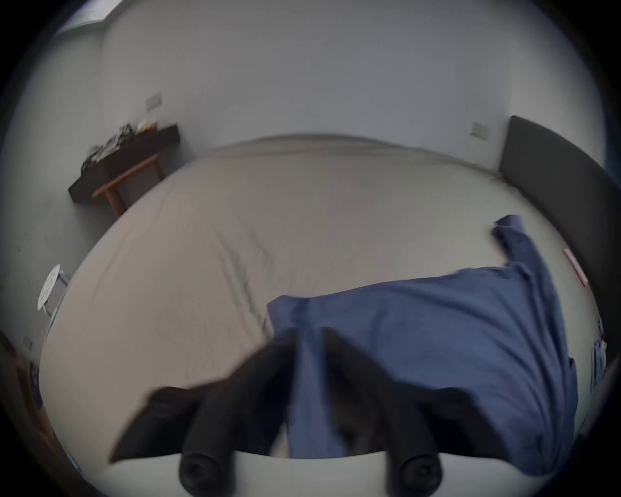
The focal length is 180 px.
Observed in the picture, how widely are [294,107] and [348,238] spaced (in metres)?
0.92

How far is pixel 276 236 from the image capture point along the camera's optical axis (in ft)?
1.00

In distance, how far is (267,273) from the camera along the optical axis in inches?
9.70

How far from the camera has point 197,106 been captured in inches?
29.96

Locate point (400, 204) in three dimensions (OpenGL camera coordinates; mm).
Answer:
(209, 105, -388)

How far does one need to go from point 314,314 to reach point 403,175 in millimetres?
548

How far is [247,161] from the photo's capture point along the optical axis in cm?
64.0

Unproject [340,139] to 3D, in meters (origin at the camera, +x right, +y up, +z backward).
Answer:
(0.163, 0.599, -0.879)

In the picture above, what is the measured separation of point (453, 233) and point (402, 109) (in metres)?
0.88

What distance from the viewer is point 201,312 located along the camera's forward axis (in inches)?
7.83

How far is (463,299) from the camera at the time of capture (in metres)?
0.19

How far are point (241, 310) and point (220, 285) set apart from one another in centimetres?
5.5

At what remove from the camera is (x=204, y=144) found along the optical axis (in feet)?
3.11

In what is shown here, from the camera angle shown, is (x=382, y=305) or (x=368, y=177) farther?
(x=368, y=177)

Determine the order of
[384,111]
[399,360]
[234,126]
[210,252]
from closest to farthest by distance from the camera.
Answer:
[399,360] < [210,252] < [384,111] < [234,126]

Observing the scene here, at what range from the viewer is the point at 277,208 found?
368 mm

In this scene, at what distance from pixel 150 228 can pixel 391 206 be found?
1.908 ft

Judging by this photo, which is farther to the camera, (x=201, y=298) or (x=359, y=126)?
(x=359, y=126)

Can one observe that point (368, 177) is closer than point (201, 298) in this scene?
No

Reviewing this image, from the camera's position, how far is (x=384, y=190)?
1.432ft

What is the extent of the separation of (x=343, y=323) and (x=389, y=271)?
0.353 feet

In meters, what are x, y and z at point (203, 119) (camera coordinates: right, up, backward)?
(-0.663, 0.807, -0.826)

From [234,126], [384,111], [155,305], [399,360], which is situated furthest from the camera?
[234,126]
